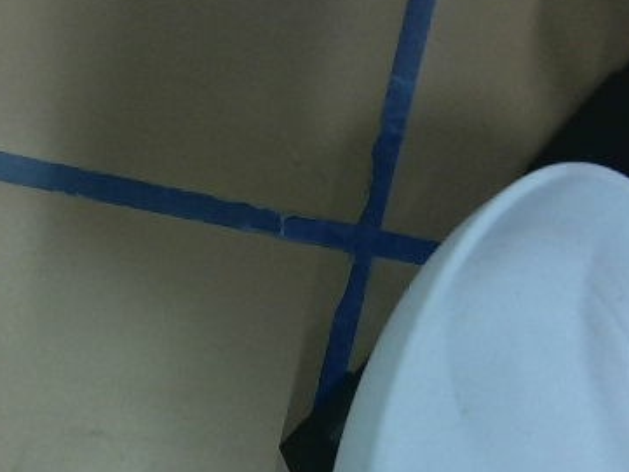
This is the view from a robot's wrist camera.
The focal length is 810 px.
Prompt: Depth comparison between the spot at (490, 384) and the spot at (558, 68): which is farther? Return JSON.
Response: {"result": "spot at (558, 68)"}

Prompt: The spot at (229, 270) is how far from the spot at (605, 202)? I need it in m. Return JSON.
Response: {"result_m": 0.130}

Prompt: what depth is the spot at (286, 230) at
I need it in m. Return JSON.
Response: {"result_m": 0.293}

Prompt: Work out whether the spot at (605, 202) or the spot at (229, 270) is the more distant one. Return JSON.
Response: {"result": "spot at (229, 270)"}

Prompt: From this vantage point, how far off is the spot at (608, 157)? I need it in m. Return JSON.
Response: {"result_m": 0.301}

